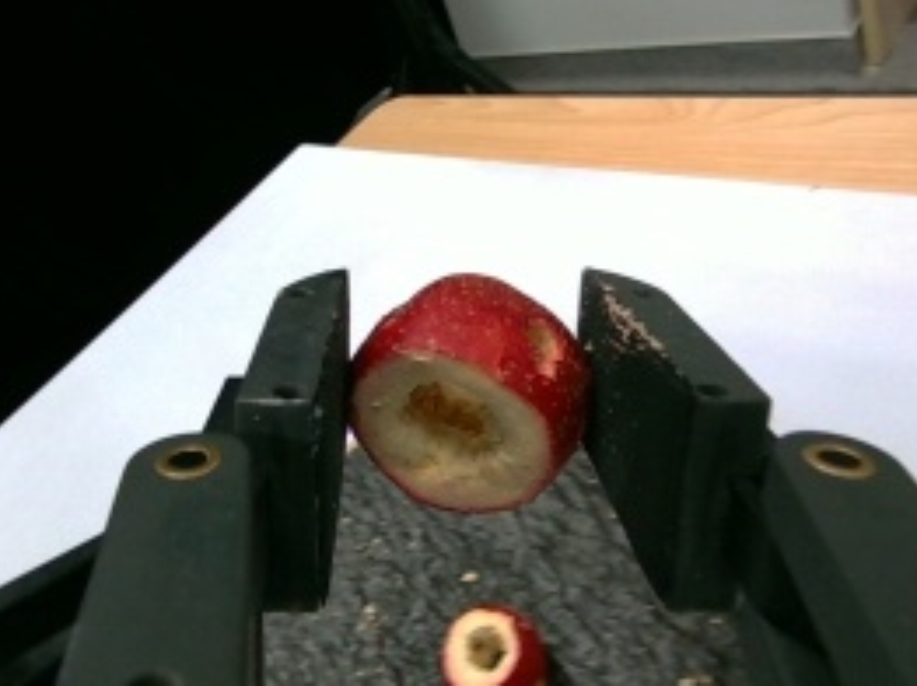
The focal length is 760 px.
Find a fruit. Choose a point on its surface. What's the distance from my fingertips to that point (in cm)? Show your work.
Where the fingertips would meet: at (461, 309), depth ≈ 11.2 cm
Fruit: at (467, 414), depth ≈ 9.1 cm
Ahead = object depth - fingertip depth = 9.1 - 11.2 = -2.1 cm
Right of the fingertips ≈ -0.1 cm
Down from the fingertips ≈ 1.1 cm
Straight-line distance = √(ahead² + right² + down²) = √((-2.1)² + (-0.1)² + 1.1²) = 2.4 cm
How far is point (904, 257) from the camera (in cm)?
28.9
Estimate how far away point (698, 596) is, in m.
0.075
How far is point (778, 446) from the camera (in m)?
0.067
